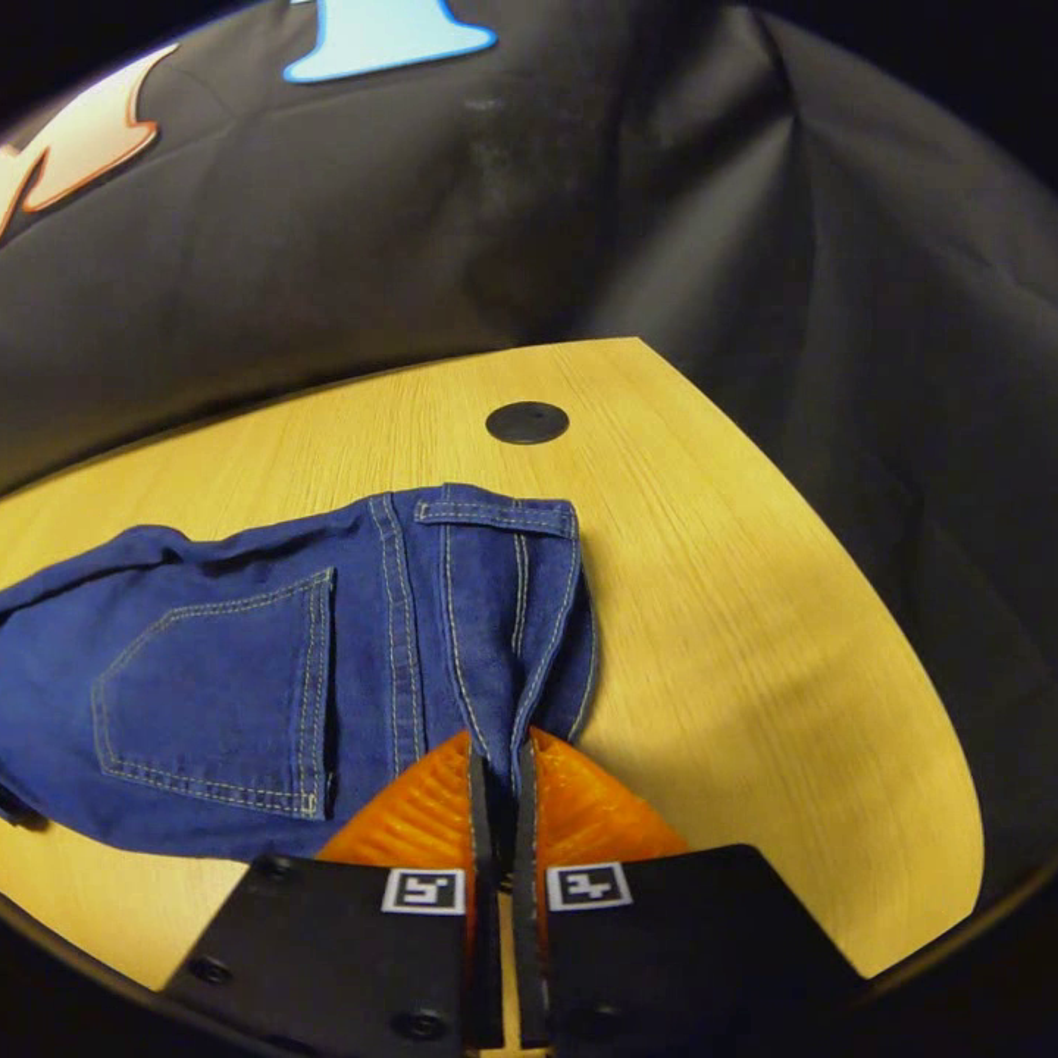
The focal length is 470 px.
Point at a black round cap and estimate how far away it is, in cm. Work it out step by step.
Position in the image: (528, 422)
Endpoints: (485, 423), (569, 423)
Size in pixels = 569 - 485 = 84 px
Physical size ~ 5.9 cm
Distance from the camera = focal length * physical size / size in pixels = 470 * 5.9 / 84 = 33.0 cm
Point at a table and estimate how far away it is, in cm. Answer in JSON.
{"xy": [736, 617], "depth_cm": 20.4}
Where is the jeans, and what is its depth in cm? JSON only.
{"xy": [224, 676], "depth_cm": 16.9}
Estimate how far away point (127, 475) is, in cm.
34.0
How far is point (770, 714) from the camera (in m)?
0.164
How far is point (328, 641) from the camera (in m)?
0.179
